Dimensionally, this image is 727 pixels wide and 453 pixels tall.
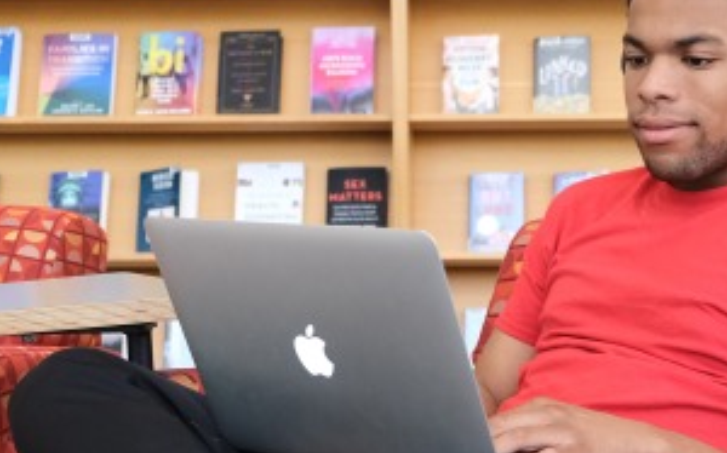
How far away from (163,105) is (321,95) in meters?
0.45

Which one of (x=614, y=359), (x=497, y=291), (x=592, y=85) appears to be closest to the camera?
(x=614, y=359)

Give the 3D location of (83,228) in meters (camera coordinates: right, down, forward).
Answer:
(-0.41, 0.00, 2.25)

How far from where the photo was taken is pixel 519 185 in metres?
4.16

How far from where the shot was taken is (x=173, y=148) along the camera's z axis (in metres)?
4.35

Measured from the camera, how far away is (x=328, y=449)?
143 centimetres

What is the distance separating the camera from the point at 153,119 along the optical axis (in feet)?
13.6

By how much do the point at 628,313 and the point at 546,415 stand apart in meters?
0.30

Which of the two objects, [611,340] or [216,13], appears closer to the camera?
[611,340]

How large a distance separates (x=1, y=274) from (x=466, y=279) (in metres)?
2.21

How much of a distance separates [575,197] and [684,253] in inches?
10.1

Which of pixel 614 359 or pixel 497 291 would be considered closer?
pixel 614 359

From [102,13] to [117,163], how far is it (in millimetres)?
430

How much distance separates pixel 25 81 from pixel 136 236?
548 mm

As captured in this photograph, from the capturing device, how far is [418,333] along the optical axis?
125cm

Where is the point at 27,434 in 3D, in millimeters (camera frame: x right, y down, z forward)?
(-303, 189, 1373)

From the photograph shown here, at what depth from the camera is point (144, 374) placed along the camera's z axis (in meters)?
1.47

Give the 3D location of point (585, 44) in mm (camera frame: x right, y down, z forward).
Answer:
(620, -509, 4122)

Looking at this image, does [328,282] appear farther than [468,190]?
No

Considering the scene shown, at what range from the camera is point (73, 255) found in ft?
7.27

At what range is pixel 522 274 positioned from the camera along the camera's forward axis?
183cm

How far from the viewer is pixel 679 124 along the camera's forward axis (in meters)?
1.59

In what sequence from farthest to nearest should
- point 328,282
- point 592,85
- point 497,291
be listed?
point 592,85 → point 497,291 → point 328,282
